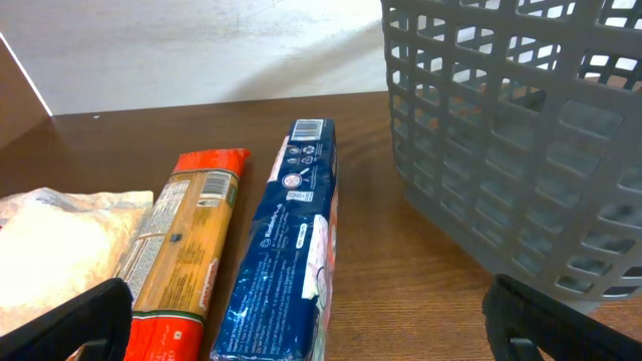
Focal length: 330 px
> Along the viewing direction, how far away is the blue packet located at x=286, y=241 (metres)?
around 0.232 metres
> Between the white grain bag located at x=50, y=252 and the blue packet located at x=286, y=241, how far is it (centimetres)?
around 21.6 centimetres
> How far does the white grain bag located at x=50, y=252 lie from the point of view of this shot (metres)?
around 0.279 metres
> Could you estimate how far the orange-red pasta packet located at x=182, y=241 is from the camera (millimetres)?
around 300 millimetres
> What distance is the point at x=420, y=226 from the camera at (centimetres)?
around 32.9 centimetres
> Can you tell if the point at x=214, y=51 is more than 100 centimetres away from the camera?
no
